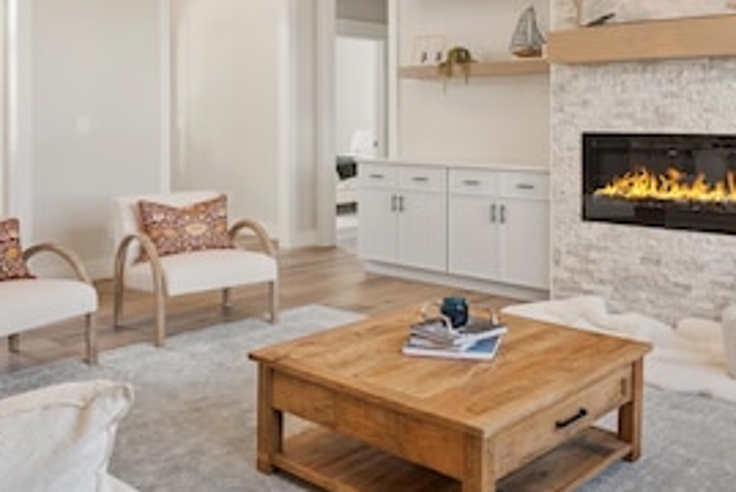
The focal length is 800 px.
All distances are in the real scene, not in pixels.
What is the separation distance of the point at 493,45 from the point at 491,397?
4.03 m

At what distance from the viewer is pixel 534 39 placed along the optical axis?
5.38 meters

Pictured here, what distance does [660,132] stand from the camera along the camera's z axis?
4.31m

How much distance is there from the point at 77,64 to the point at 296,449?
3.94 metres

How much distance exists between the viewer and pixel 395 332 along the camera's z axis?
2973 millimetres

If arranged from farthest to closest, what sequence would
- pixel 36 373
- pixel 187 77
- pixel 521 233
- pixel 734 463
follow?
pixel 187 77
pixel 521 233
pixel 36 373
pixel 734 463

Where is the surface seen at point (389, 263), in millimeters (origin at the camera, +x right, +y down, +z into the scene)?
(180, 105, 5999)

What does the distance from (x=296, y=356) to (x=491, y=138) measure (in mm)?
3654

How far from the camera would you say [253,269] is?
178 inches

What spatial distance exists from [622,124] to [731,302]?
1172 millimetres

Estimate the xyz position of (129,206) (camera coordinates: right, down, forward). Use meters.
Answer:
(-1.31, -0.25, 4.60)

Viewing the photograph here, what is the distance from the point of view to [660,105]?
169 inches

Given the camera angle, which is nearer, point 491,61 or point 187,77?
point 491,61

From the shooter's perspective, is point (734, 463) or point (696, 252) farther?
point (696, 252)

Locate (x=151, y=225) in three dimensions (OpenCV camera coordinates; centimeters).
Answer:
(-118, -14, 459)

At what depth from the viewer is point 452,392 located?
2394 millimetres

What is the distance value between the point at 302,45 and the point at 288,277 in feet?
7.24

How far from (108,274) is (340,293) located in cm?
181

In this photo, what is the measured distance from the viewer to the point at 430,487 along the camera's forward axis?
2.60 m

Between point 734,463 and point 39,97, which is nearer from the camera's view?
point 734,463

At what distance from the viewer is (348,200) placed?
30.5 ft

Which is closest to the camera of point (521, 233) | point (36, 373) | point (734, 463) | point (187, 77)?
point (734, 463)

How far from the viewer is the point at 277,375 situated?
9.06 feet
